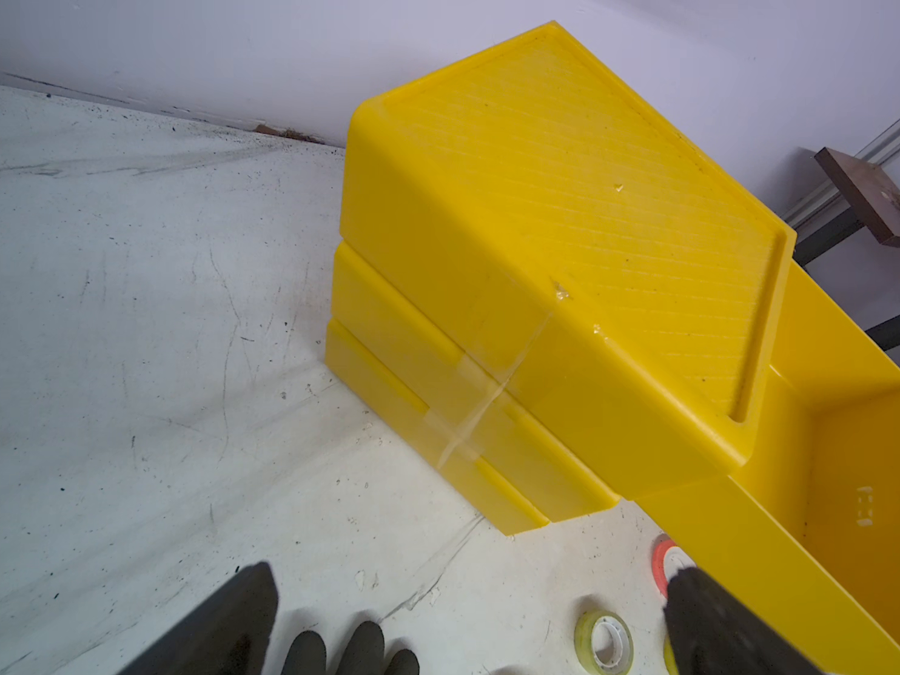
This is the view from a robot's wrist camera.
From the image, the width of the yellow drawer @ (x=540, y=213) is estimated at 20.0 cm.
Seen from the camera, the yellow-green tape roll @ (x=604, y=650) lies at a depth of 32.5 cm.
